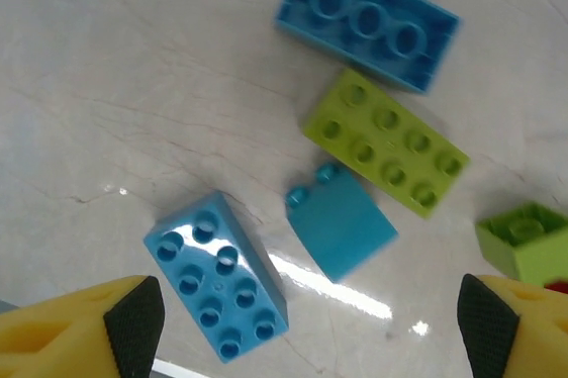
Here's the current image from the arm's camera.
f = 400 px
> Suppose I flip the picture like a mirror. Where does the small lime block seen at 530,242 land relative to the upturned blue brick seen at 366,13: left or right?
left
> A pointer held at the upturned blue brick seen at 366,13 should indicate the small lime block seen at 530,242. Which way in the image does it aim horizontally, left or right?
right
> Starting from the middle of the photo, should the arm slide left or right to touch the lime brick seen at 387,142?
right
